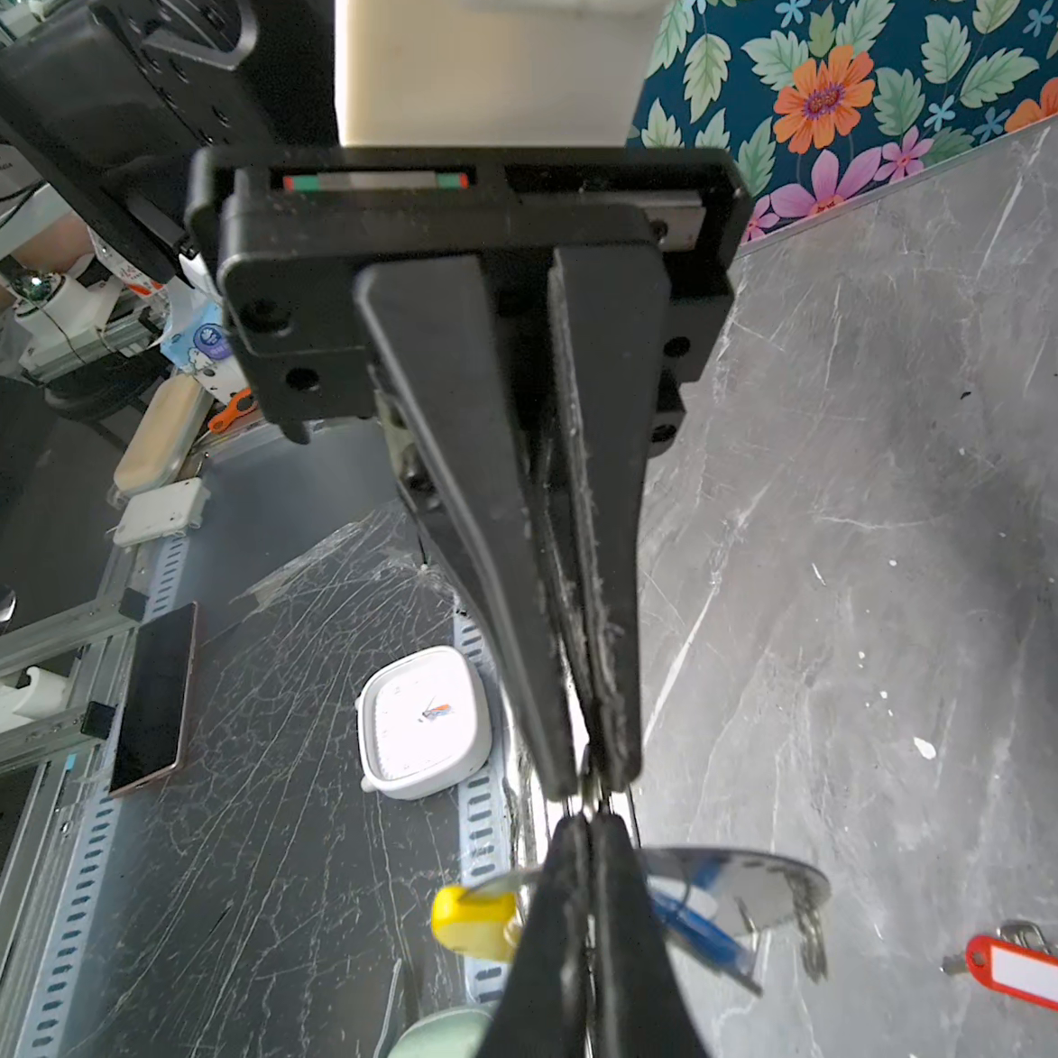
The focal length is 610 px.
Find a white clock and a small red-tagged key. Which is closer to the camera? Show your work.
White clock: at (423, 699), depth ≈ 45.9 cm
Small red-tagged key: at (1025, 973), depth ≈ 31.0 cm
Comparison: 31.0 < 45.9
Closer to the camera: small red-tagged key
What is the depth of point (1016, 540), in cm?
42.0
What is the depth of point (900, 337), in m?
0.536
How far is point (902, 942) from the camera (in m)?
0.334
